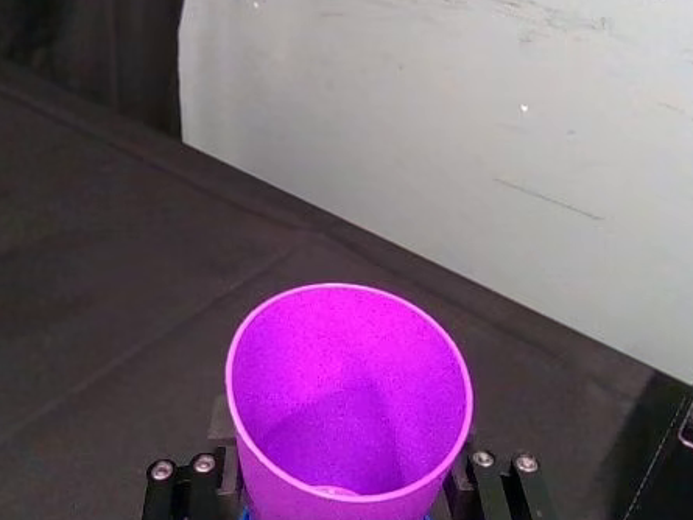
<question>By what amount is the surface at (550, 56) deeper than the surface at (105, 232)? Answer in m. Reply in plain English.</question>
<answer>by 0.150 m</answer>
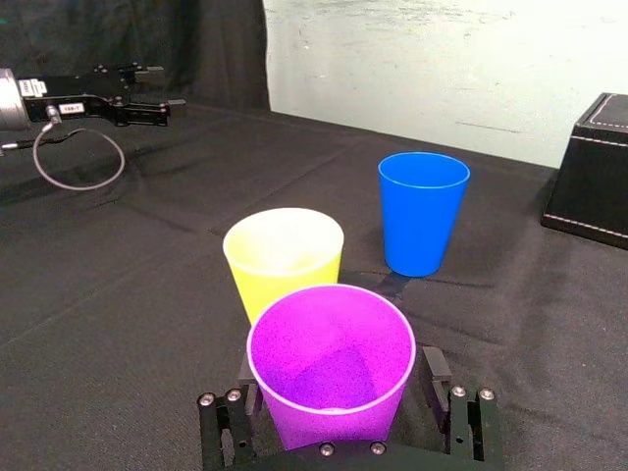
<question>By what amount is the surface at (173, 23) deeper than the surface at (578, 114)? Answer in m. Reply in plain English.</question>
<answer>by 0.194 m</answer>
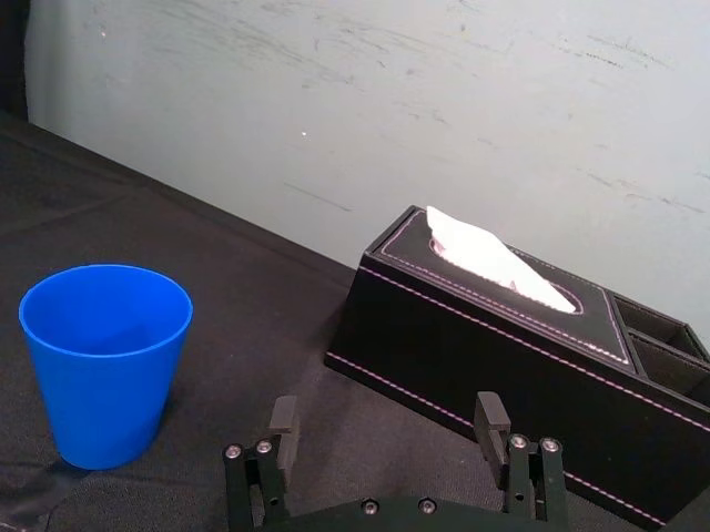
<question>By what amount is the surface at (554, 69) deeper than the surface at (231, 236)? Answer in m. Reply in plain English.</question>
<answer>by 0.113 m</answer>
